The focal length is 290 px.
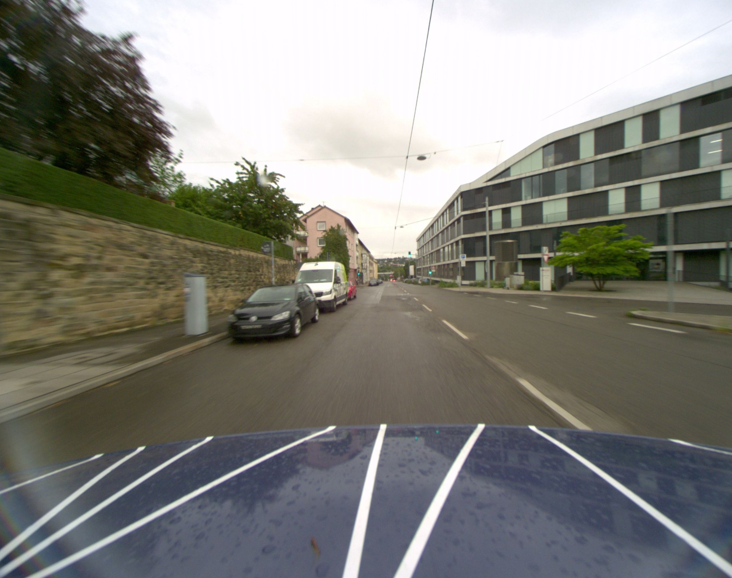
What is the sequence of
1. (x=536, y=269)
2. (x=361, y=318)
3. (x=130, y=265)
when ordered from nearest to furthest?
(x=130, y=265) < (x=361, y=318) < (x=536, y=269)

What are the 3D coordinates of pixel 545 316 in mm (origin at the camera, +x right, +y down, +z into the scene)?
(8088, 1197, 12498)

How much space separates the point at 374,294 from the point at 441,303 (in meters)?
9.44

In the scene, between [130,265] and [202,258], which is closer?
[130,265]

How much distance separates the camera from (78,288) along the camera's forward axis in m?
7.50

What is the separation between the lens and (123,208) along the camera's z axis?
30.5 ft

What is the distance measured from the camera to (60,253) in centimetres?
725

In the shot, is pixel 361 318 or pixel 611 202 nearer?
pixel 361 318

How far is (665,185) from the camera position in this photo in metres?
27.1

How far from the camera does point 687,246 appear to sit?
82.3ft

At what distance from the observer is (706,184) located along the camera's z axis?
25.0 meters

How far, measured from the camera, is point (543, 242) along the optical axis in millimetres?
35067

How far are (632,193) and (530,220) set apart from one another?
10.4 metres

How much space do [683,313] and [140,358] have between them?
2063 centimetres

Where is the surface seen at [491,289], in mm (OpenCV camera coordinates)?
(14226, 61, 31740)

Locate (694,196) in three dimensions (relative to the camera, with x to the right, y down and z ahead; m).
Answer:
(31.70, -8.94, 25.59)

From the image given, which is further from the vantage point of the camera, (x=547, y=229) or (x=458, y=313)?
(x=547, y=229)

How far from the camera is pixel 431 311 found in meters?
14.7

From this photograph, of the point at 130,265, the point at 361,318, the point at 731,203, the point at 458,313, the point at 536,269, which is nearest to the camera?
the point at 130,265

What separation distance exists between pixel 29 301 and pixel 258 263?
36.4ft

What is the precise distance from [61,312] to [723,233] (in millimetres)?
42016

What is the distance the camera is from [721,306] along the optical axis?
15.3 metres

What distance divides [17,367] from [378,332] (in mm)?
7903
